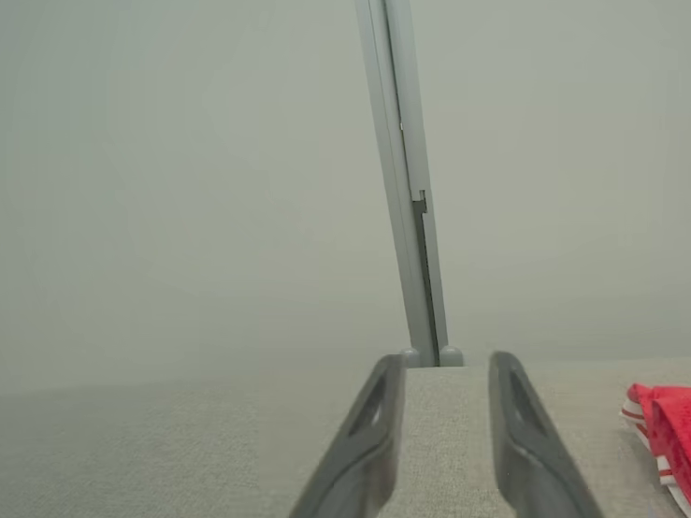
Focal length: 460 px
Say the depth of the spot at 413,502. Use centimetres. Round it.
26 centimeters.
How far does the camera sit from the spot at 105,107? Use centimetres. Round it.
83 centimeters.
What's the depth of the spot at 474,309 in this frame? Use centimetres. Round it.
72 centimeters.
The spot at 420,240 closer than the spot at 617,197?
Nope.
